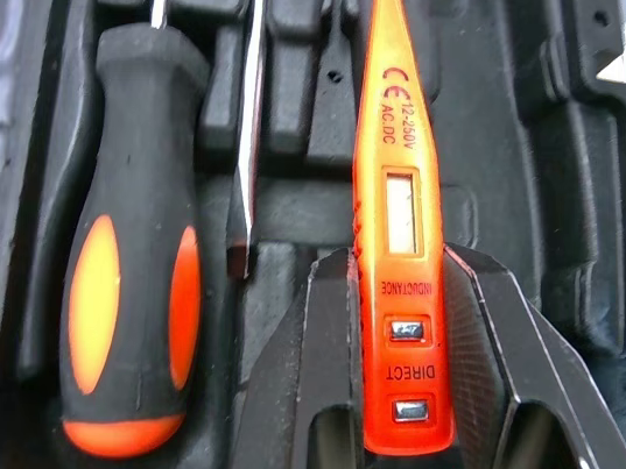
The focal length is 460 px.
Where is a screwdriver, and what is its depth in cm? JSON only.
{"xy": [128, 324], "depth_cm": 8.3}
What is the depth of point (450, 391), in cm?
8.5
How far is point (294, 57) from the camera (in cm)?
11.5
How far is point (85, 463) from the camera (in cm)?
9.2
